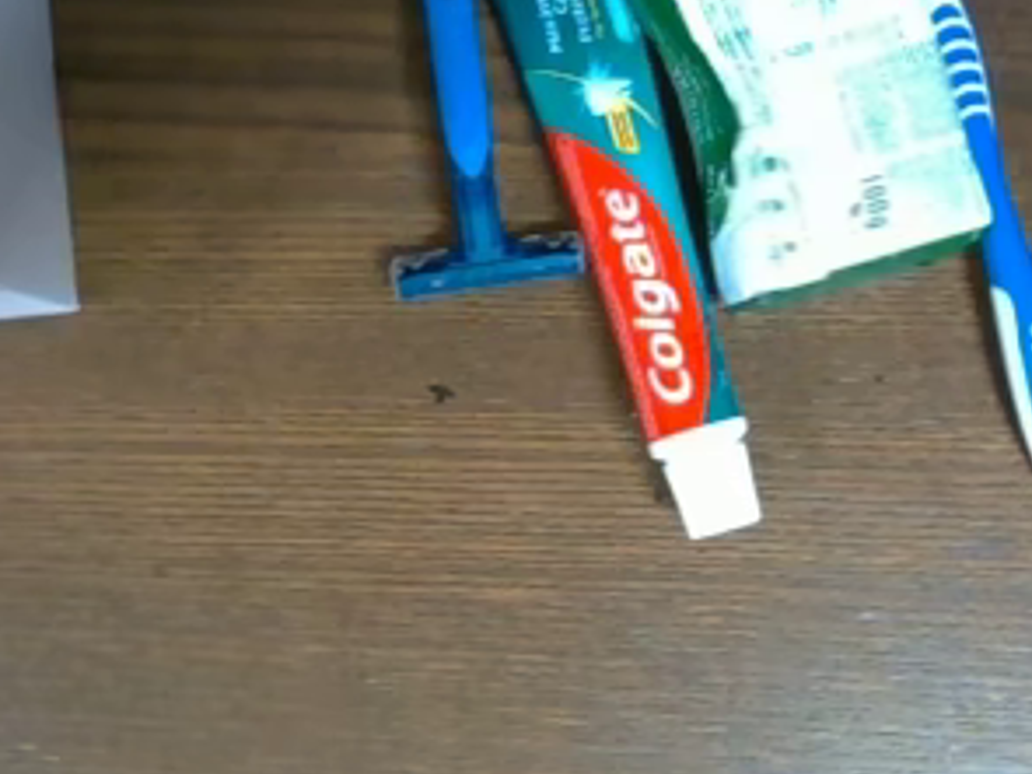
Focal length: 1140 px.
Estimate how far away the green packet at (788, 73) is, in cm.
22.4
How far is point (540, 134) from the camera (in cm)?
25.9
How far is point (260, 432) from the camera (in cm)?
26.3
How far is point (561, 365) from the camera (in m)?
0.260
